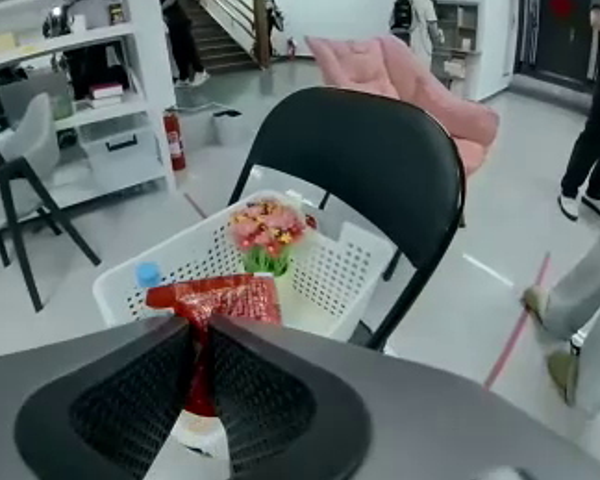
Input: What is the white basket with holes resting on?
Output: The white basket is resting on a black folding chair.
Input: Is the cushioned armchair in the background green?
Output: No, the cushioned armchair is pink.
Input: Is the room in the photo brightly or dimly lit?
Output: Brightly lit
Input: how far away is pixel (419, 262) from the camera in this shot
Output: Looks like 398mm.
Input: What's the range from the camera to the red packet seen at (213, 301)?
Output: 113mm from the camera.
